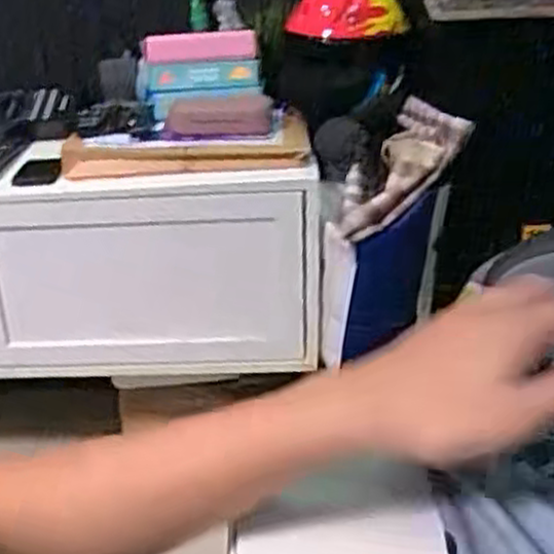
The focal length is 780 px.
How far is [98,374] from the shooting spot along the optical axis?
4.408 ft

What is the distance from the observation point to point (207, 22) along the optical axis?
140.8cm

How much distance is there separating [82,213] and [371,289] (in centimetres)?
46.6

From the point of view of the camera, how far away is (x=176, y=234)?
1.24 m

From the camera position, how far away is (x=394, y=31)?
4.238ft

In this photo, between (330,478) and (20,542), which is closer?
(20,542)

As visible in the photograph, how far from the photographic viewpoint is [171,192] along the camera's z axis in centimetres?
121.0

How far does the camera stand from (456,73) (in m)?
1.26

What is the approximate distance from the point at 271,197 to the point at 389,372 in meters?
0.81

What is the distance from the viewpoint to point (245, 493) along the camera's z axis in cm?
40.9

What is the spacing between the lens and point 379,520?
0.44 meters

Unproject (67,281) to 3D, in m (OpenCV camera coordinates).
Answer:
(-0.347, 0.006, 1.258)

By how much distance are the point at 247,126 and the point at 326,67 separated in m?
0.17

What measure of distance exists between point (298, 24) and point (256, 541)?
3.360ft

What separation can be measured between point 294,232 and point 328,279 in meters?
0.09

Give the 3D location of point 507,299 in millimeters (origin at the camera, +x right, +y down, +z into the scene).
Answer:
(124, 12, 448)

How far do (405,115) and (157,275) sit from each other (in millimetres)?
475

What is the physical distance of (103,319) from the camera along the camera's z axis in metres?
1.29

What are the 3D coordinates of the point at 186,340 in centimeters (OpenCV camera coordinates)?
(-15.2, 10.5, 128.8)
